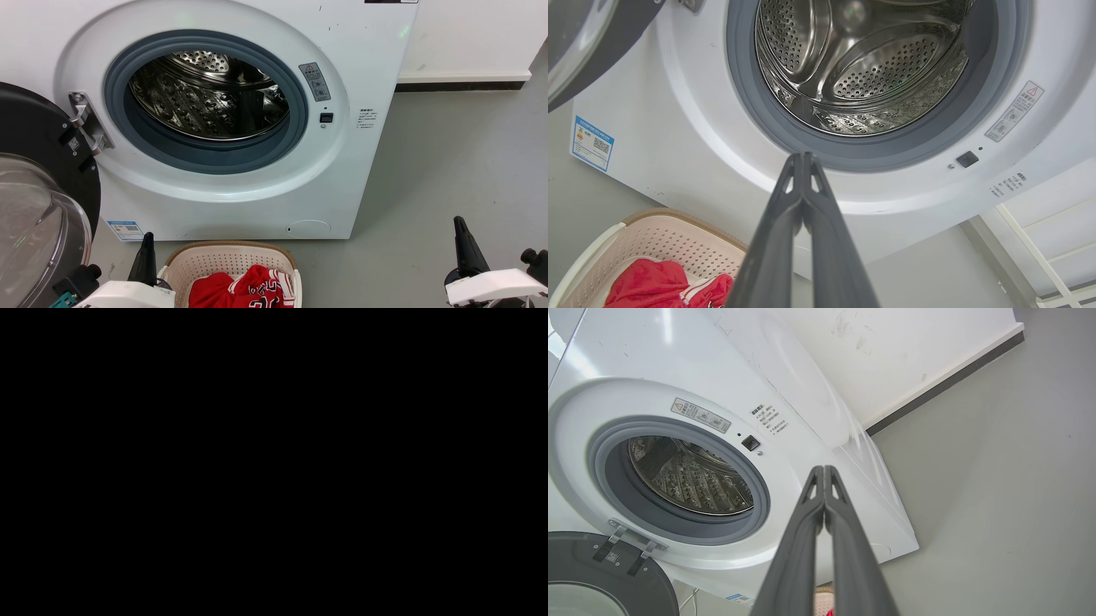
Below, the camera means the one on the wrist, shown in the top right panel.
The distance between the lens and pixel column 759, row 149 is 16 in.
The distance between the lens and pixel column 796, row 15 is 24 in.
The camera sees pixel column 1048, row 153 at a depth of 13 in.
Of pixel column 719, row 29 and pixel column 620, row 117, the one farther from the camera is pixel column 620, row 117.
